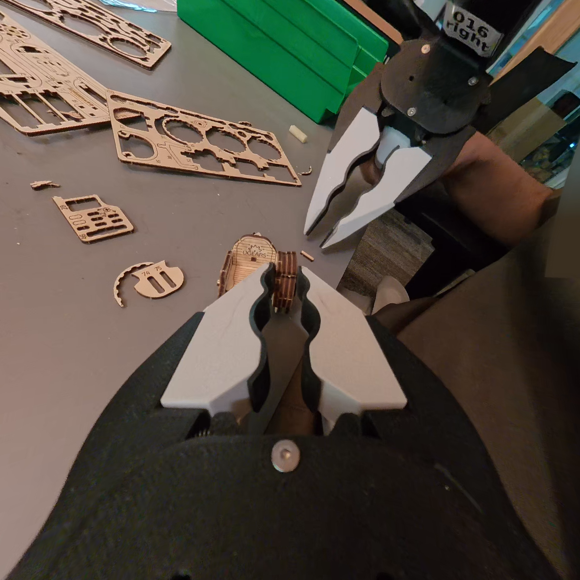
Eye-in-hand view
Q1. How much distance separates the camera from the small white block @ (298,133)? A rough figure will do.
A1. 317 millimetres.

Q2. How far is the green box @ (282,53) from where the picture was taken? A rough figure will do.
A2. 333 millimetres.

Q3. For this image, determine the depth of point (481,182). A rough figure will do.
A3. 278 millimetres.

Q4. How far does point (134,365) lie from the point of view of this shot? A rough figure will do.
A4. 121 millimetres.

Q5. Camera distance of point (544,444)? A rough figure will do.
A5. 127 millimetres.

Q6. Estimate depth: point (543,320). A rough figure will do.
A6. 166 millimetres.

